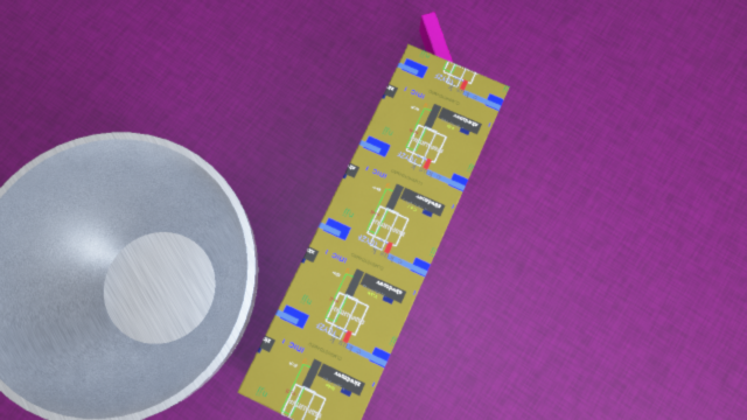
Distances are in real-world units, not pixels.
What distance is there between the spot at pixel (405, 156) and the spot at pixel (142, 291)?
216 mm
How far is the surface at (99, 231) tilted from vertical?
37°
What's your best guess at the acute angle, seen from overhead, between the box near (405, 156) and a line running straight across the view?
65°
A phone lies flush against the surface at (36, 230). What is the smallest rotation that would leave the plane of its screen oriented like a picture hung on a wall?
22°
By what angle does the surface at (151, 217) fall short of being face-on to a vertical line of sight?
48°
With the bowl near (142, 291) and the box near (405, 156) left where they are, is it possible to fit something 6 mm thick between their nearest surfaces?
Yes
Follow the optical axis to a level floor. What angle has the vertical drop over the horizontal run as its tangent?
78°
